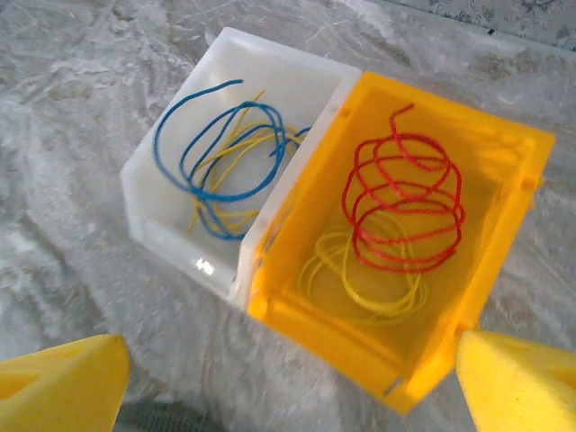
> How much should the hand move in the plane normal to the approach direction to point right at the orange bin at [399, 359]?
right 7 centimetres, then down 11 centimetres
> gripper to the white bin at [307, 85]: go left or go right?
right
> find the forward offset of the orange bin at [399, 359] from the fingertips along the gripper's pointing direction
approx. 10 centimetres
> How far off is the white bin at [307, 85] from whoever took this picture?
approx. 26 centimetres
